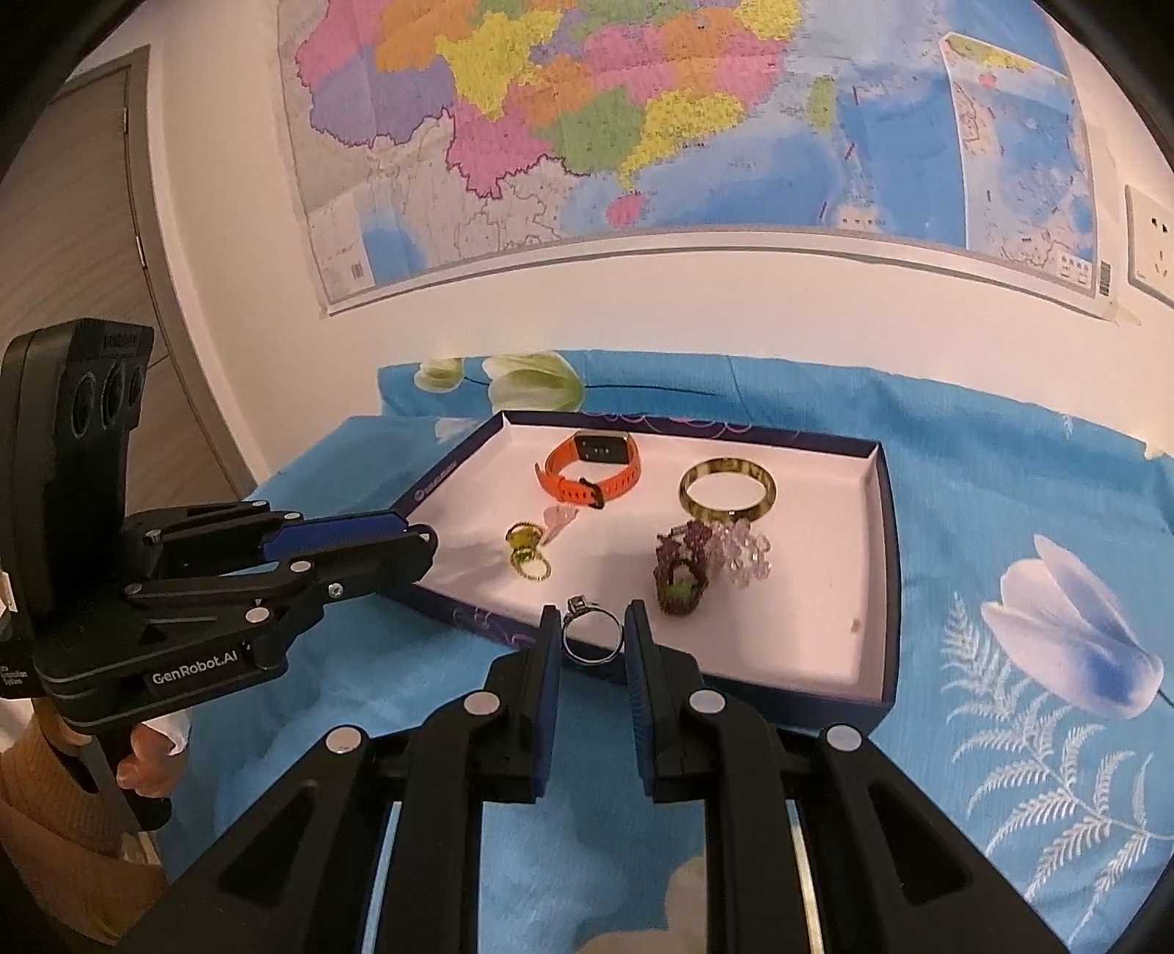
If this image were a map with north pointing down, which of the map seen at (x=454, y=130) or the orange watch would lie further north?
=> the orange watch
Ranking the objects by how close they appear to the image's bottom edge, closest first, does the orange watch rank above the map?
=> yes
